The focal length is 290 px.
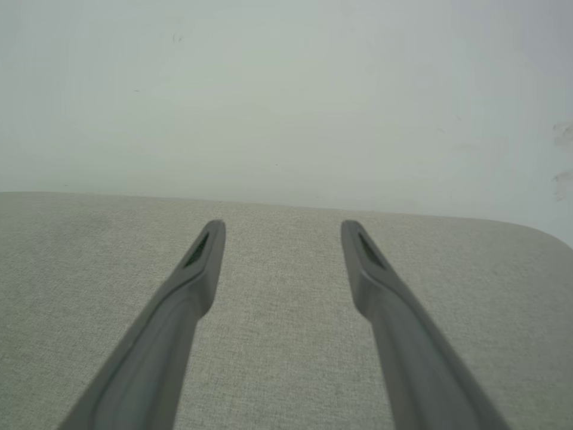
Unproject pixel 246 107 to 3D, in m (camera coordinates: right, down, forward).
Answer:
(-0.078, -0.210, 0.564)

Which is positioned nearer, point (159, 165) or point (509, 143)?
point (509, 143)

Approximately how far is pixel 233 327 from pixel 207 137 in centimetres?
44.4

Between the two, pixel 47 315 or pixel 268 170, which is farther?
pixel 268 170

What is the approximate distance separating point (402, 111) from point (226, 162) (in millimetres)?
363

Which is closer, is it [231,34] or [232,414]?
[232,414]

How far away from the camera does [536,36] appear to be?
1.497ft

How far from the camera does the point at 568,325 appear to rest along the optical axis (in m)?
0.28

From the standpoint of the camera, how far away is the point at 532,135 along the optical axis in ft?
1.74

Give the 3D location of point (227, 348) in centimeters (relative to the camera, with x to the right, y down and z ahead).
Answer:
(-5.2, 11.6, 25.1)

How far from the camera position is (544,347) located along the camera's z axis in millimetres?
259

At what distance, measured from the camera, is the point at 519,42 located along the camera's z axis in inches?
18.23

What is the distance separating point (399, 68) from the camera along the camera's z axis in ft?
1.64

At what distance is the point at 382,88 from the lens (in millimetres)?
520

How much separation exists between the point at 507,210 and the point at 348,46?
0.46m

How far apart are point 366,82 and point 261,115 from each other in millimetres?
202

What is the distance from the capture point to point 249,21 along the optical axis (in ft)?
1.61

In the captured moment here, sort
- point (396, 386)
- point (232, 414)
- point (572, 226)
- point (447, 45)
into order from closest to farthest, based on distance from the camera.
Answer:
point (396, 386)
point (232, 414)
point (447, 45)
point (572, 226)

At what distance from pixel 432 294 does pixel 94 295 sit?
0.35 m

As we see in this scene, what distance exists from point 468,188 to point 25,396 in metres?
0.71

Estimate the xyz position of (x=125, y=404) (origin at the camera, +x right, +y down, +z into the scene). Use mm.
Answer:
(-31, 36, 53)

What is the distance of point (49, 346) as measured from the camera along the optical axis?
0.816 feet

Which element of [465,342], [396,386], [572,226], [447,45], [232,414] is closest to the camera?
[396,386]
